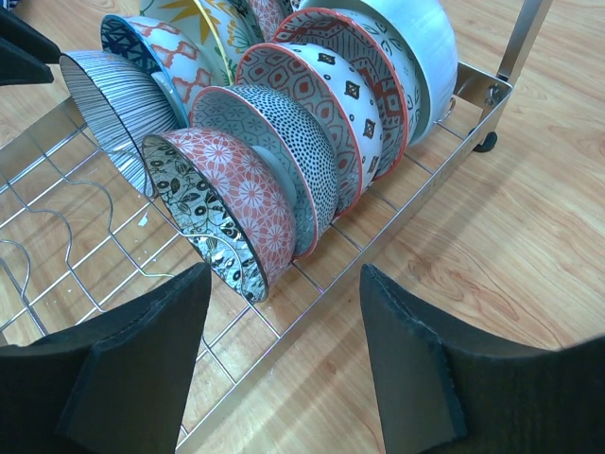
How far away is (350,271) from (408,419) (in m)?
0.138

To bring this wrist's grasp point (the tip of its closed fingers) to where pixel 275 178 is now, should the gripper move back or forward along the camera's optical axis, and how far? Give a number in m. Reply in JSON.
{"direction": "forward", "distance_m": 0.055}

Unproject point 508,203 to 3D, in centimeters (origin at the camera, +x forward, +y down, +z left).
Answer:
(29.1, -1.7, -16.6)

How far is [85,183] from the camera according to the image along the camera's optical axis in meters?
0.368

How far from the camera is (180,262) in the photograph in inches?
12.35

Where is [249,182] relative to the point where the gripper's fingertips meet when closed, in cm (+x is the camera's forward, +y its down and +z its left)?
(3.3, -4.1, 1.9)

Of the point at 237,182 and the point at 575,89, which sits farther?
the point at 575,89

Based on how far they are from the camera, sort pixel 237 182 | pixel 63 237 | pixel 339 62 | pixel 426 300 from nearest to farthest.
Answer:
pixel 237 182 < pixel 339 62 < pixel 426 300 < pixel 63 237

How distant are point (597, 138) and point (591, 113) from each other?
0.027m

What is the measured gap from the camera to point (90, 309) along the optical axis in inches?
12.13

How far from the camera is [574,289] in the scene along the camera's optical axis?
0.257m

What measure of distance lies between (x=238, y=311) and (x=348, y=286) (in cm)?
8.8

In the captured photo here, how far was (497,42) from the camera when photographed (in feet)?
1.194

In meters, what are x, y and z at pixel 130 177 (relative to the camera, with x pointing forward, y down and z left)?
(0.314, -0.041, 0.145)

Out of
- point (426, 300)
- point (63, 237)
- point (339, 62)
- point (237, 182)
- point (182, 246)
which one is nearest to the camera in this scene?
point (237, 182)

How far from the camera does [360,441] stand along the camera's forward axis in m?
0.238

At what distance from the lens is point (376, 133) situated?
207 millimetres

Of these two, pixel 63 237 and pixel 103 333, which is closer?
pixel 103 333

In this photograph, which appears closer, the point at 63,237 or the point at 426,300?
the point at 426,300

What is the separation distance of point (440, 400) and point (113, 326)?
7.0 centimetres

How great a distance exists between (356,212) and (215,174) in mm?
162

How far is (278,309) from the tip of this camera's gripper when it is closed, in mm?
142

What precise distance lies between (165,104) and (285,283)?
0.519 ft

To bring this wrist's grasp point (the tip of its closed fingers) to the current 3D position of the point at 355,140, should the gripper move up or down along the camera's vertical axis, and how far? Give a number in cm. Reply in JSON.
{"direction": "up", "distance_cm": 6.3}

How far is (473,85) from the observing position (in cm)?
26.3

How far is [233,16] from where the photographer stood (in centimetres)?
25.2

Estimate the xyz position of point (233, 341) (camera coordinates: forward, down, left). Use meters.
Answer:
(0.278, 0.089, 0.051)
